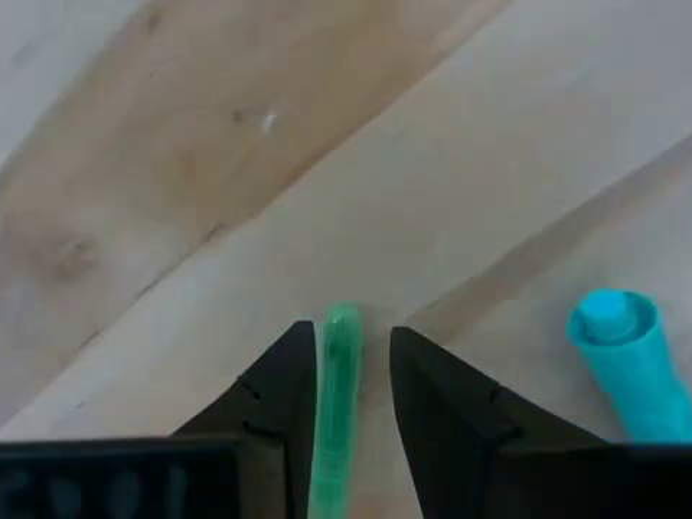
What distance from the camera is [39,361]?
0.112m

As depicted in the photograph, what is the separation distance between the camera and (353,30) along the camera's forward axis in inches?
3.23

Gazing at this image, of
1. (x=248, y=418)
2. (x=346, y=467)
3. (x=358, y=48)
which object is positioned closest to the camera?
(x=248, y=418)

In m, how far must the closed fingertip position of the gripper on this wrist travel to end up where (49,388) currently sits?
0.082

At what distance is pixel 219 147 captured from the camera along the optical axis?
0.090 meters

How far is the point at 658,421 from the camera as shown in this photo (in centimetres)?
10.7

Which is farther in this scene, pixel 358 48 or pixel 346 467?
pixel 346 467

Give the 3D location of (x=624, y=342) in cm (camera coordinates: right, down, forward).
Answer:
(5.9, 1.8, 10.2)

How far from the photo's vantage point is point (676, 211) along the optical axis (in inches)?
3.97

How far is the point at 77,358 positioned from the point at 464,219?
3.88 inches

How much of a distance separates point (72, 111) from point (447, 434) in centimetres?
8.8

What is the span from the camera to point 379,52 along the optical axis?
0.275 ft

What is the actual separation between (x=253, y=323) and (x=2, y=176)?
0.061m

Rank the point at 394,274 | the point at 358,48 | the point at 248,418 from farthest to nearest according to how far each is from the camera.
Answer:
the point at 394,274
the point at 358,48
the point at 248,418

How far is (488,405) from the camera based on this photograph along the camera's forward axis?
0.226ft

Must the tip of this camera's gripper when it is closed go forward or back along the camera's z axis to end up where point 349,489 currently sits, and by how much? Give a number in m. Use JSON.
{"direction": "forward", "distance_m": 0.028}

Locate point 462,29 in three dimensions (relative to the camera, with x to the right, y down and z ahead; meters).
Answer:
(0.020, -0.040, 0.083)

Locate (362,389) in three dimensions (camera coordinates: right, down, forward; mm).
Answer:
(4, 33, 120)

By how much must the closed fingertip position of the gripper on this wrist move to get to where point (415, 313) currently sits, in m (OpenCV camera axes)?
(0.013, -0.007, 0.000)

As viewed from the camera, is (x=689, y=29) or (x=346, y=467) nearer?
(x=689, y=29)

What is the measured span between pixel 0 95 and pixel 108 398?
7.6 centimetres

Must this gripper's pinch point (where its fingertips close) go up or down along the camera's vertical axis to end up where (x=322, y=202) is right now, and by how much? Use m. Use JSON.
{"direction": "up", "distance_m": 0.032}

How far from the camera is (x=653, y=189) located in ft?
0.323

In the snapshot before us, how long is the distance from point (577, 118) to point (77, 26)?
9.3 cm

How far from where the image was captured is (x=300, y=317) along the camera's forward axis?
109 mm

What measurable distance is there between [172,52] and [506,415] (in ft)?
0.266

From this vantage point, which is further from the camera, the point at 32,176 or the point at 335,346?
the point at 335,346
